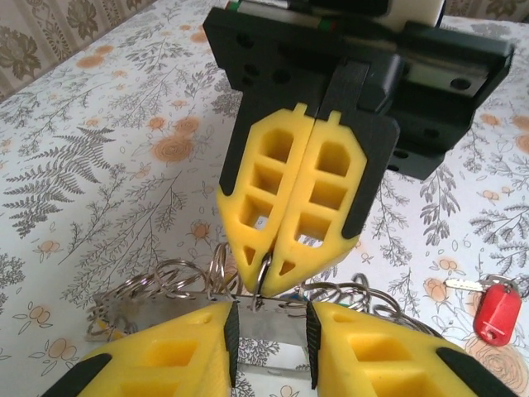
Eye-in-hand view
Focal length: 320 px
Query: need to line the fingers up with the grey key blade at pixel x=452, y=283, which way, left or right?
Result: right
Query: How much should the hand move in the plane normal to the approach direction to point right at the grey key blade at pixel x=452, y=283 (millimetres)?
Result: right by 143 millimetres, then down by 96 millimetres
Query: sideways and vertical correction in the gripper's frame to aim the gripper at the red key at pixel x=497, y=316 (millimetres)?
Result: right by 162 millimetres, then down by 102 millimetres
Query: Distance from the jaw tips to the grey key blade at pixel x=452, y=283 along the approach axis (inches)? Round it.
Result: 5 inches
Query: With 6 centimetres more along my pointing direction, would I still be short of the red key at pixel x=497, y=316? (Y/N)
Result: Y
